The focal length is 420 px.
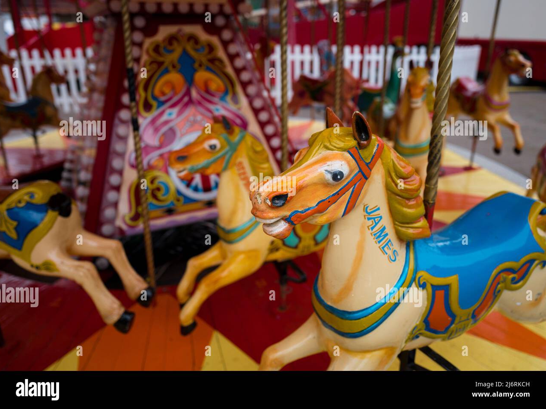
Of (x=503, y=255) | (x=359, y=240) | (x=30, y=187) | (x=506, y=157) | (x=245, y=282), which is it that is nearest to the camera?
(x=359, y=240)

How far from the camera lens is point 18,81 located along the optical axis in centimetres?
747

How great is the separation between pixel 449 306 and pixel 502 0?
12.4 meters

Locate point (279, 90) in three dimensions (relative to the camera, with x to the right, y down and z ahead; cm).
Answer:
(13, -212, 777)

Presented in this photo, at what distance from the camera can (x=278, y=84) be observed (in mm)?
7781

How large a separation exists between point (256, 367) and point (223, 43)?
6.22ft

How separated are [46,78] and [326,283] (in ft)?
15.9

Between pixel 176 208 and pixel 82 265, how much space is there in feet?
3.03

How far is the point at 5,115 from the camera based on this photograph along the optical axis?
422 cm

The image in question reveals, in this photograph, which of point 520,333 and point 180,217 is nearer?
point 520,333

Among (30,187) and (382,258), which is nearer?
(382,258)

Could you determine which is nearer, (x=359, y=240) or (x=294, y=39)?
(x=359, y=240)

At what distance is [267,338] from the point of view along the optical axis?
6.04 feet

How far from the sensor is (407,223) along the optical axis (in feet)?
3.58

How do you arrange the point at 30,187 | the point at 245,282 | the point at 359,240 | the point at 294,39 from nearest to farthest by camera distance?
the point at 359,240, the point at 30,187, the point at 245,282, the point at 294,39

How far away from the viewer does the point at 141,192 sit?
1722 mm

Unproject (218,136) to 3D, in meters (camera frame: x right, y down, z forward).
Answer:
(-0.22, -0.28, 1.71)

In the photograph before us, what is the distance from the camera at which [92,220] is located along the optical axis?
7.94ft

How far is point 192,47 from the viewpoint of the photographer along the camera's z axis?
250cm

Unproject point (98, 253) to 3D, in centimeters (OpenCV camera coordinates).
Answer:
(-82, 23, 196)

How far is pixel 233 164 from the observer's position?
5.81 feet

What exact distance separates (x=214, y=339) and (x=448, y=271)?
1085mm

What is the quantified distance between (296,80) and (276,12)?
23.3 ft
